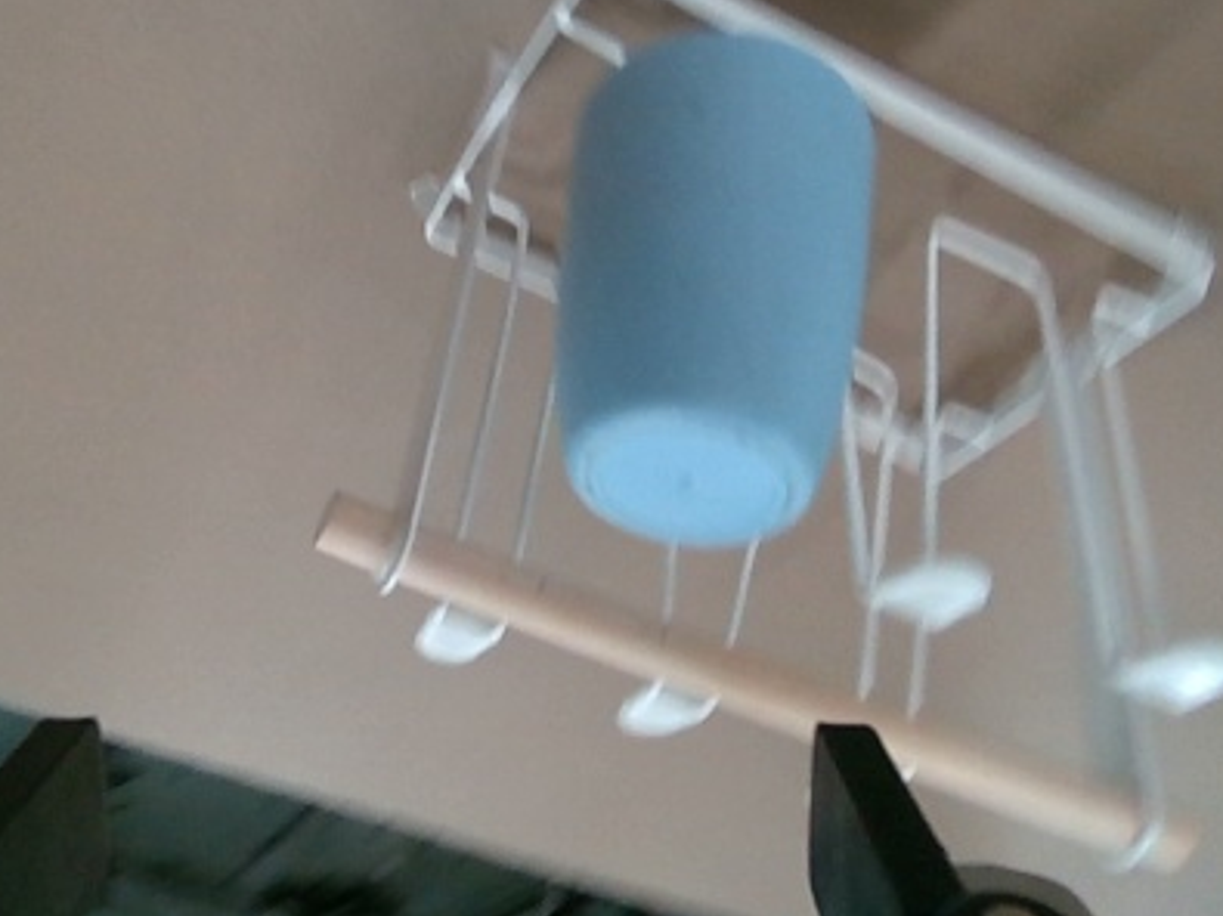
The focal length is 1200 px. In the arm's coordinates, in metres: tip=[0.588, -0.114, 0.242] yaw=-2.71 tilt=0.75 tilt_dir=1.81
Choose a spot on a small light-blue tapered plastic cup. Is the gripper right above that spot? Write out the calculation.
Small light-blue tapered plastic cup: pixel (713, 273)
Going straight down, the gripper lands at: (603, 83)
Gap right in the image ≈ 0.029 m
Gap up in the image ≈ -0.004 m
Image right, in the arm's axes = (cos(yaw), sin(yaw)) = (cos(-2.71), sin(-2.71)) = (-0.908, -0.418)
Image up, in the arm's axes = (-sin(yaw), cos(yaw)) = (0.418, -0.908)
Move = gap right × image right + gap up × image up = 0.029 × (-0.908, -0.418) + (-0.004) × (0.418, -0.908) = (-0.028, -0.008) m
Target = tip + move = (0.588, -0.114) + (-0.028, -0.008) = (0.560, -0.122) m
Length of the move = √((-0.028)² + (-0.008)²) = 0.029 m
Lined up (within 0.02 m)? 0.029 ≥ 0.02, so no
